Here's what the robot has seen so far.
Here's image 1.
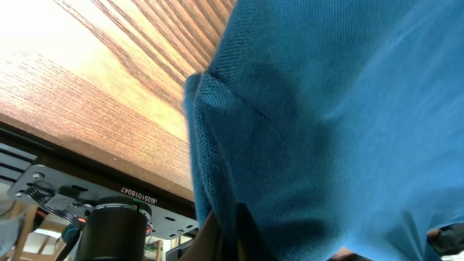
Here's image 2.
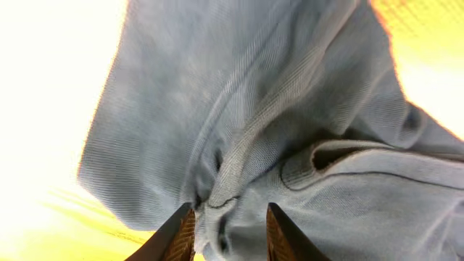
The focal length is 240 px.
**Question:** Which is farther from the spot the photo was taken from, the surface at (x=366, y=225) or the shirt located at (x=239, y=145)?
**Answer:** surface at (x=366, y=225)

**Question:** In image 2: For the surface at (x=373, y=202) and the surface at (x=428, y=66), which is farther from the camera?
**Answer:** surface at (x=373, y=202)

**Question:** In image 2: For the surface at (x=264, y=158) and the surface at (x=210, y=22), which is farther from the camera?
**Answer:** surface at (x=264, y=158)

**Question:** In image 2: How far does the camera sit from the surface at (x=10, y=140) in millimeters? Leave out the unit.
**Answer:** 158

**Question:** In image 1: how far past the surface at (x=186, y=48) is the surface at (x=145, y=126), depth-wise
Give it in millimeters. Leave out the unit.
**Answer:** 47

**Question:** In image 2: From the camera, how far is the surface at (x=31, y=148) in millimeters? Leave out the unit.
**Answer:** 162

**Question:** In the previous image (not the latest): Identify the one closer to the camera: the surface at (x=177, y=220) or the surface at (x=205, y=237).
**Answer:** surface at (x=205, y=237)

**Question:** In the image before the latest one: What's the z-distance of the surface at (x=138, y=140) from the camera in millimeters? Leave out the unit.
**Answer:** 228

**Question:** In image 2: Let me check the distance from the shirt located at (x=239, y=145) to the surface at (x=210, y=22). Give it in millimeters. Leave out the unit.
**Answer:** 76

